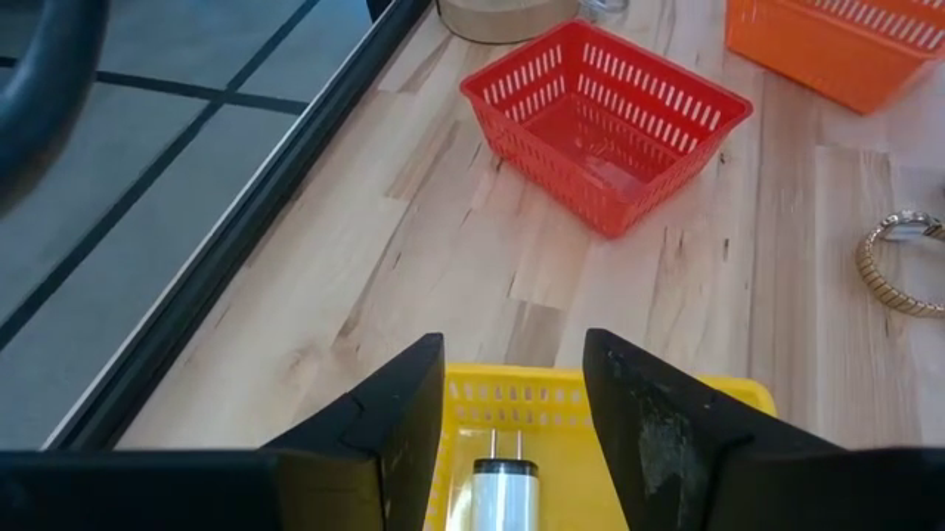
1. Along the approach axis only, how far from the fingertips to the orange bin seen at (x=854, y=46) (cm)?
24.4
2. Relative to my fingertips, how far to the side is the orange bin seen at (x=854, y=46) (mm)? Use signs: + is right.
236
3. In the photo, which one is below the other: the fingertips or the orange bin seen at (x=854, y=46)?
the fingertips
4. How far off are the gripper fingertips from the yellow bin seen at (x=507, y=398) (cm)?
12.3
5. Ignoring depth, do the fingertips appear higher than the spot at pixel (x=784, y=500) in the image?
yes
